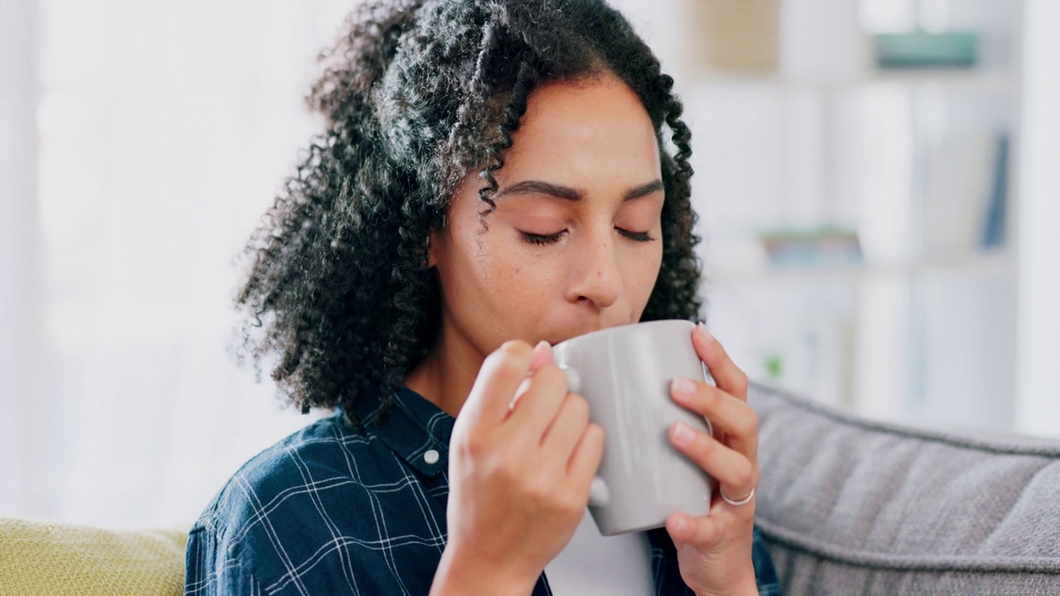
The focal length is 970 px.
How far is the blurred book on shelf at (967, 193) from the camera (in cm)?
274.4
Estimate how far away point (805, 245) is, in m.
2.639
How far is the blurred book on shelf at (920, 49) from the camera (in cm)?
269.9
